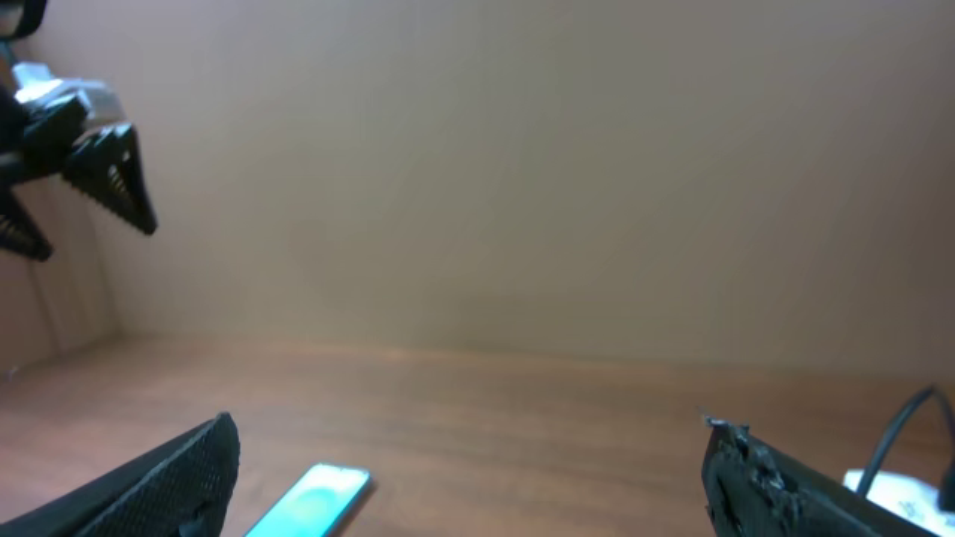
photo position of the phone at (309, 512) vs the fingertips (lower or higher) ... Lower.
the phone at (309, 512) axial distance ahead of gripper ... 0.218 m.
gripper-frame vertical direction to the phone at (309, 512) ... Down.
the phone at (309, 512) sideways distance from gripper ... Left: 0.143 m.
